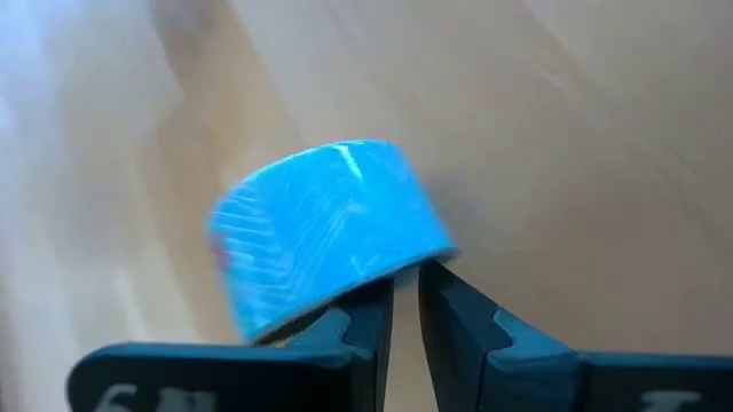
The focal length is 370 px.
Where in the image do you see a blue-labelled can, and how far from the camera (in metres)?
(326,229), 0.087 metres

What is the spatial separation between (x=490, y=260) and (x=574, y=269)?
0.079ft

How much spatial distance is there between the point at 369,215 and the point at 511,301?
0.06 meters

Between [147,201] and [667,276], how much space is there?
8.79 inches

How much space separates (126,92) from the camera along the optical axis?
0.21m

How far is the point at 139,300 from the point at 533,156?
200 millimetres

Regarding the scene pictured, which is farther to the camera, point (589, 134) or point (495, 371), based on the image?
point (589, 134)

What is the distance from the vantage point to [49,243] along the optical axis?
0.23 metres

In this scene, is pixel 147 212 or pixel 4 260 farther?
pixel 4 260

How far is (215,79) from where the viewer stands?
0.591ft

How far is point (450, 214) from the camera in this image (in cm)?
12.7

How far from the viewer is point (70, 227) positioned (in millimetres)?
226

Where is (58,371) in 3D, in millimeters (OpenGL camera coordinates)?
(-187, -97, -220)

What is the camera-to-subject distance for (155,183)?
19.5 cm

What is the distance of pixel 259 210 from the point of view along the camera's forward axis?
91 millimetres

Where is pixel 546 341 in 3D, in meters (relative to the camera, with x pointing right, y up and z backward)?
(0.029, -0.022, -0.060)

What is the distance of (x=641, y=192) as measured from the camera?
104 mm

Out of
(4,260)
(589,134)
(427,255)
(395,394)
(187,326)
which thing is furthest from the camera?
(4,260)
